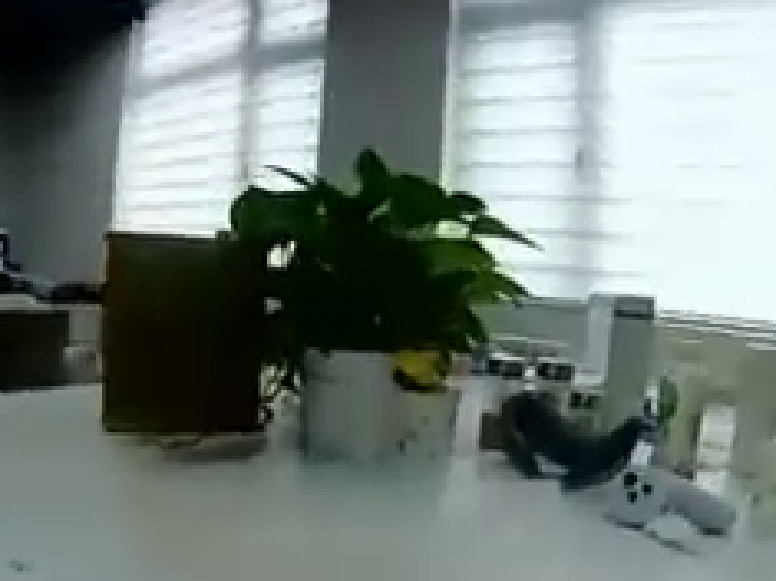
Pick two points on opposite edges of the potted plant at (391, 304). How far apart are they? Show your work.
Physical size ≈ 30.5 cm
Edge pixels: (266, 333), (510, 277)
Apparent size = √((510 − 266)² + (333 − 277)²) = 250 px
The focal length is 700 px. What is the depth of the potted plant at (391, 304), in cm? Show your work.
Distance = focal length × physical size ÷ apparent size = 700 × 30.5 ÷ 250 = 85.4 cm
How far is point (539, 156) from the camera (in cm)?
238.9
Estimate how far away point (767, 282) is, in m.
1.866
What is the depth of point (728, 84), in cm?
190.1
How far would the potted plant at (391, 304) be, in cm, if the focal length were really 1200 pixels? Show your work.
Distance = focal length × physical size ÷ apparent size = 1200 × 30.5 ÷ 250 = 146.4 cm
